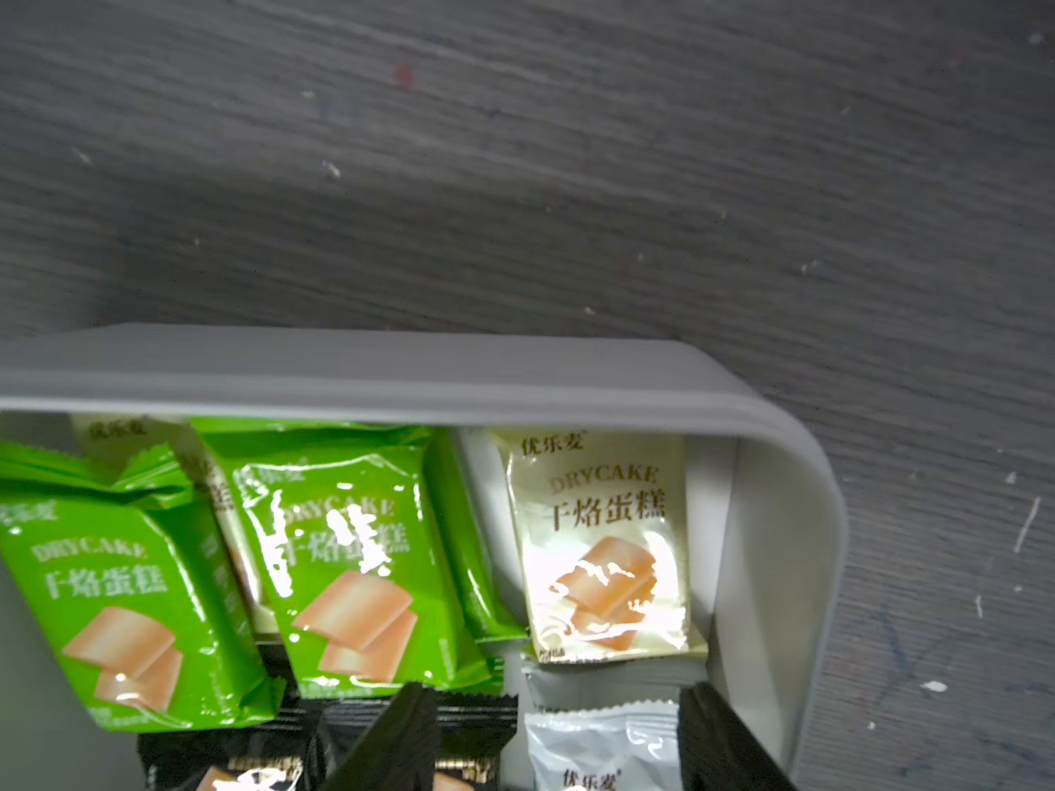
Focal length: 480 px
the green cookie packet at pixel (113, 554) physical width: 4.5 centimetres
the green cookie packet at pixel (113, 554) size along longest axis: 7.1 centimetres
the green cookie packet at pixel (113, 554) camera depth: 10.7 centimetres
